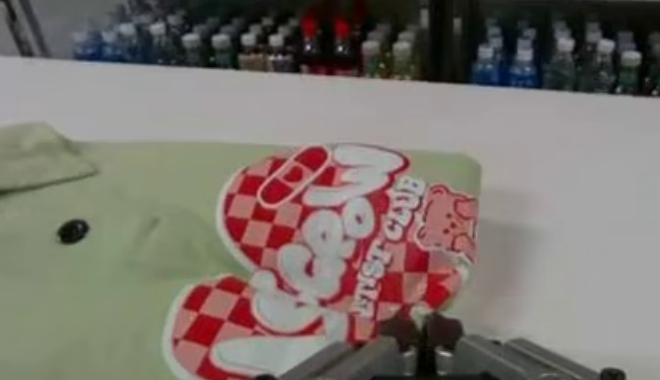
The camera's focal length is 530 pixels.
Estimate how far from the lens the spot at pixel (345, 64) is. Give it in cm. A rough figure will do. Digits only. 122
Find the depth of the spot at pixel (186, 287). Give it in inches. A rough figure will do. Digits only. 10
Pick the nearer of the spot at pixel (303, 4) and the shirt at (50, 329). shirt at (50, 329)
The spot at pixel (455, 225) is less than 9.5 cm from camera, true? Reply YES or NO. NO
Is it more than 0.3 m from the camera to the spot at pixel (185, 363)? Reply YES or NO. NO
